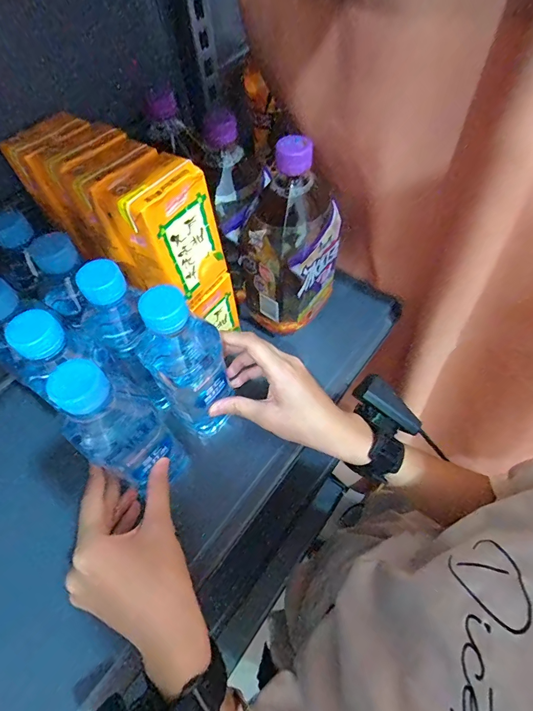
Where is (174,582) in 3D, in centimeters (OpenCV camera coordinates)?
(-6.5, 15.9, 26.1)

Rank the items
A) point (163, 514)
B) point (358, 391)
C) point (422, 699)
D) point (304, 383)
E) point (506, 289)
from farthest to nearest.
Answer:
point (506, 289)
point (358, 391)
point (304, 383)
point (163, 514)
point (422, 699)

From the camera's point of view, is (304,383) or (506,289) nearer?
(304,383)

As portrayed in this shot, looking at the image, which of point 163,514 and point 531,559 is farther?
point 163,514

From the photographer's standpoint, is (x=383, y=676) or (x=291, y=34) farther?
(x=291, y=34)

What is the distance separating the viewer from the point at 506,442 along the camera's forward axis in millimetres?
591

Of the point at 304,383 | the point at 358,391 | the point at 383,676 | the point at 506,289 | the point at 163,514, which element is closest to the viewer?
the point at 383,676

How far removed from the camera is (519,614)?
199 mm

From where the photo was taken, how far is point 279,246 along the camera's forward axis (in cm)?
33.5

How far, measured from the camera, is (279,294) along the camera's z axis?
14.82 inches

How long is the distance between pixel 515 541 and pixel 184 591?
22.0cm

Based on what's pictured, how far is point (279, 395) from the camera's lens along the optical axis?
326 mm

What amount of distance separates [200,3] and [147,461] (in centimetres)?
43.4

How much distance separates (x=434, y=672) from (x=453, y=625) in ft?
0.09

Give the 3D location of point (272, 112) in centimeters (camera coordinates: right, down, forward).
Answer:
(0.8, -30.8, 47.4)

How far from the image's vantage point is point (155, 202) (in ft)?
0.85

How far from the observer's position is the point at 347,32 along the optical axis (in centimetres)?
31.1

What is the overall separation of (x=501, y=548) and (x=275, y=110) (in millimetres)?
506

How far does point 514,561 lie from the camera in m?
0.22

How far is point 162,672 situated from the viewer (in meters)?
0.24

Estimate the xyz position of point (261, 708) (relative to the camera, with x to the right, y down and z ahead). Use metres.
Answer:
(-0.005, 0.302, 0.320)

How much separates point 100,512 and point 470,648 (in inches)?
9.73

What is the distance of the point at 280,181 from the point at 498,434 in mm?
526
